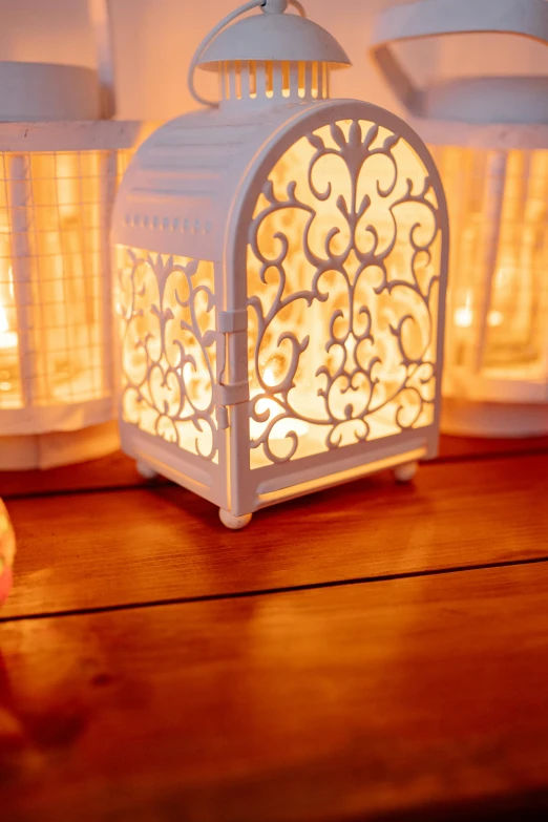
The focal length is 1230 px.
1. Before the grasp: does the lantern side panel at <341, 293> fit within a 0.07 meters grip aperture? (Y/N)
N.
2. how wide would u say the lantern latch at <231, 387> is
Approximately 0.011 meters.
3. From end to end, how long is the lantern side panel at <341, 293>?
Approximately 0.157 meters.
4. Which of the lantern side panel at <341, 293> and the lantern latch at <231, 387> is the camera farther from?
The lantern side panel.
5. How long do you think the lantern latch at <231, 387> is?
Approximately 0.049 meters.
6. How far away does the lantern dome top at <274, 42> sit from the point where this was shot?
Approximately 0.527 meters.
